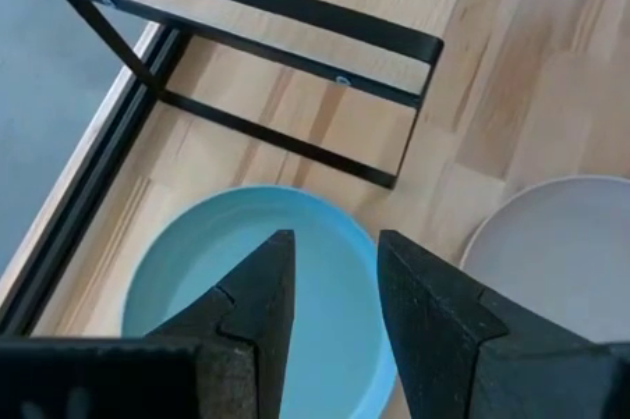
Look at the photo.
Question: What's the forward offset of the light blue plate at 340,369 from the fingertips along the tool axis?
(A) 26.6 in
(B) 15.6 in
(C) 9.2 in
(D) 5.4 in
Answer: D

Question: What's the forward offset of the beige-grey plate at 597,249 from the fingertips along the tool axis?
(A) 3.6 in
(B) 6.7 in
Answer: B

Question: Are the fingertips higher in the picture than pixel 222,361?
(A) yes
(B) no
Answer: A

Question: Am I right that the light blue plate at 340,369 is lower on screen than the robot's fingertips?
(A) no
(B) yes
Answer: B

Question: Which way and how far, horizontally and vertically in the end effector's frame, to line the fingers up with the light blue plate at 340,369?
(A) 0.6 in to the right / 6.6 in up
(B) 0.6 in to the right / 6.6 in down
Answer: B

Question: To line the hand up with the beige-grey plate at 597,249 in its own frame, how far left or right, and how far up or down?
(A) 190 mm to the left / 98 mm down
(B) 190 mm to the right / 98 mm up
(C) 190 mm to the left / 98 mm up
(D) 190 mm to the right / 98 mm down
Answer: D

